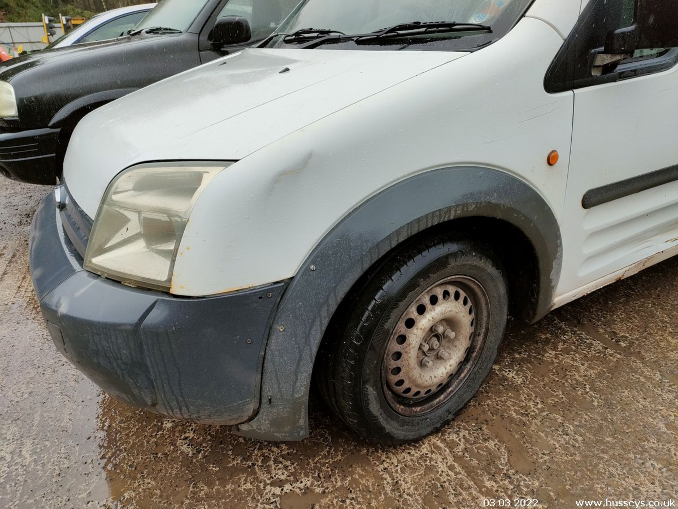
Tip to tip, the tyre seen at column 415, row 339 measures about 0.65 m.
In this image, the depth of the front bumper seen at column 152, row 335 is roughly 1.51 m.
